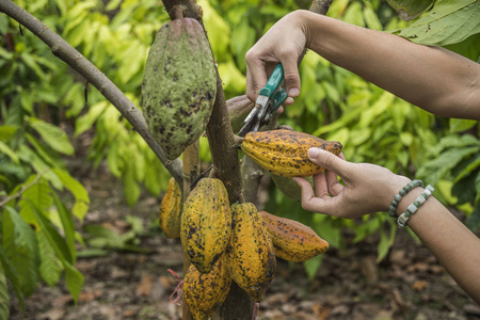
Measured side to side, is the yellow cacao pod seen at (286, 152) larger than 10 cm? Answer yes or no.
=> No
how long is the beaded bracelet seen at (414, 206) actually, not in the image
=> I make the beaded bracelet seen at (414, 206) about 7.2 cm.
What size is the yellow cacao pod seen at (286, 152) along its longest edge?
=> 13.3 cm.
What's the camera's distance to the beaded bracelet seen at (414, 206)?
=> 95.1 cm, roughly.
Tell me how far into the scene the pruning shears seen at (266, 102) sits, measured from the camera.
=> The depth is 102.4 cm.
